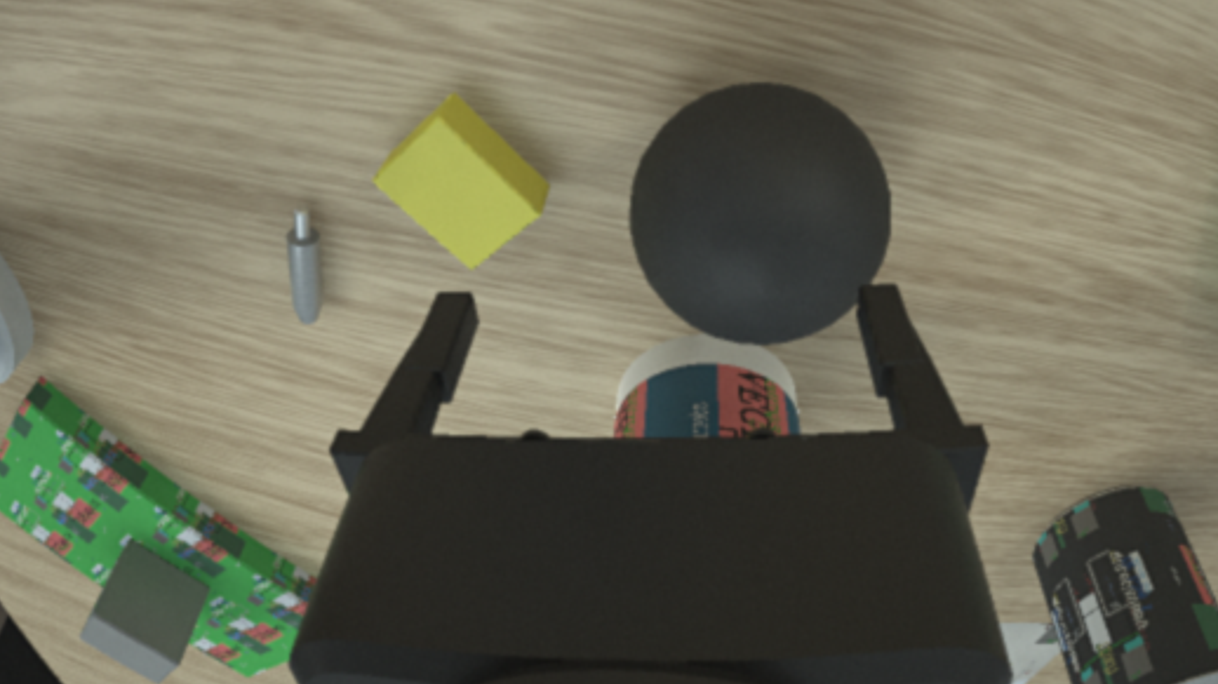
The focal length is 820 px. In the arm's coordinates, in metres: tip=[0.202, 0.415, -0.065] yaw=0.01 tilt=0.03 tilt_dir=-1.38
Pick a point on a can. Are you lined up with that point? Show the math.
Can: pixel (1136, 621)
Where the gripper would land: (667, 247)
Error right in the image: about 0.179 m
Error up in the image: about -0.180 m
Image right, in the arm's axes = (cos(yaw), sin(yaw)) = (cos(0.01), sin(0.01)) = (1.000, 0.010)
Image up, in the arm's axes = (-sin(yaw), cos(yaw)) = (-0.010, 1.000)
Move = error right * image right + error up * image up = 0.179 * (1.000, 0.010) + (-0.180) * (-0.010, 1.000) = (0.181, -0.178) m
New position = tip + move = (0.202, 0.415) + (0.181, -0.178) = (0.383, 0.237) m
Distance to move = sqrt(0.181^2 + (-0.178)^2) = 0.254 m
Lined up (within 0.02 m)? 0.254 >= 0.02, so no
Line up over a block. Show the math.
Block: pixel (462, 182)
Where the gripper would land: (667, 247)
Error right in the image: about -0.060 m
Error up in the image: about -0.003 m
Image right, in the arm's axes = (cos(yaw), sin(yaw)) = (cos(0.01), sin(0.01)) = (1.000, 0.010)
Image up, in the arm's axes = (-sin(yaw), cos(yaw)) = (-0.010, 1.000)
Move = error right * image right + error up * image up = -0.060 * (1.000, 0.010) + (-0.003) * (-0.010, 1.000) = (-0.060, -0.004) m
New position = tip + move = (0.202, 0.415) + (-0.060, -0.004) = (0.142, 0.411) m
Distance to move = sqrt((-0.060)^2 + (-0.004)^2) = 0.060 m
Lined up already (within 0.02 m)? 0.060 >= 0.02, so no
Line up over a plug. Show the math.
Plug: pixel (304, 266)
Where the gripper would land: (667, 247)
Error right in the image: about -0.124 m
Error up in the image: about -0.037 m
Image right, in the arm's axes = (cos(yaw), sin(yaw)) = (cos(0.01), sin(0.01)) = (1.000, 0.010)
Image up, in the arm's axes = (-sin(yaw), cos(yaw)) = (-0.010, 1.000)
Move = error right * image right + error up * image up = -0.124 * (1.000, 0.010) + (-0.037) * (-0.010, 1.000) = (-0.124, -0.038) m
New position = tip + move = (0.202, 0.415) + (-0.124, -0.038) = (0.078, 0.377) m
Distance to move = sqrt((-0.124)^2 + (-0.038)^2) = 0.130 m
Lined up already (within 0.02 m)? 0.130 >= 0.02, so no
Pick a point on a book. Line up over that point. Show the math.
Book: pixel (132, 499)
Where the gripper would land: (667, 247)
Error right in the image: about -0.271 m
Error up in the image: about -0.169 m
Image right, in the arm's axes = (cos(yaw), sin(yaw)) = (cos(0.01), sin(0.01)) = (1.000, 0.010)
Image up, in the arm's axes = (-sin(yaw), cos(yaw)) = (-0.010, 1.000)
Move = error right * image right + error up * image up = -0.271 * (1.000, 0.010) + (-0.169) * (-0.010, 1.000) = (-0.269, -0.172) m
New position = tip + move = (0.202, 0.415) + (-0.269, -0.172) = (-0.067, 0.243) m
Distance to move = sqrt((-0.269)^2 + (-0.172)^2) = 0.319 m
Lined up already (within 0.02 m)? 0.319 >= 0.02, so no
